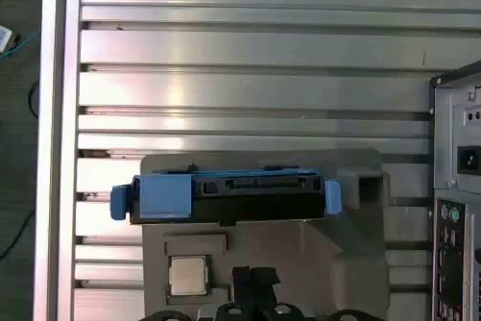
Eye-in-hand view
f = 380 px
Prompt: Estimate the small square silver chip at <188, 275>'s real width, not how big it looks in the image. Answer in centimeters. A rough figure will do.
Response: Probably around 4 cm.

Prompt: What distance is the small square silver chip at <188, 275> from the camera at? Answer in centimeters. A rough figure will do.
Response: Estimated at 33 cm.

Prompt: Give me the depth of the slatted metal table at <249, 29>. Answer in centimeters. A rough figure will do.
Response: The depth is 36 cm.

